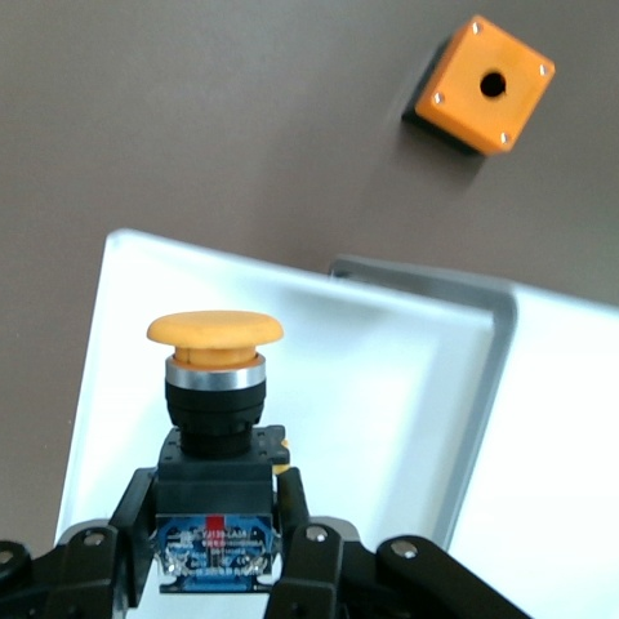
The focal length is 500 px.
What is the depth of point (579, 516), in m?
0.270
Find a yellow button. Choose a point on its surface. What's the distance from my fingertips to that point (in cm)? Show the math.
Where the fingertips would meet: at (216, 493), depth: about 16.4 cm
Yellow button: at (488, 83), depth: about 39.3 cm
Ahead = object depth - fingertip depth = 39.3 - 16.4 = 22.9 cm
Right of the fingertips: about 20.1 cm
Down from the fingertips: about -24.1 cm
Straight-line distance = sqrt(ahead^2 + right^2 + down^2) = sqrt(22.9^2 + 20.1^2 + (-24.1)^2) = 38.8 cm
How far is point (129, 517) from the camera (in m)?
0.127
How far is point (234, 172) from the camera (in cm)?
44.8
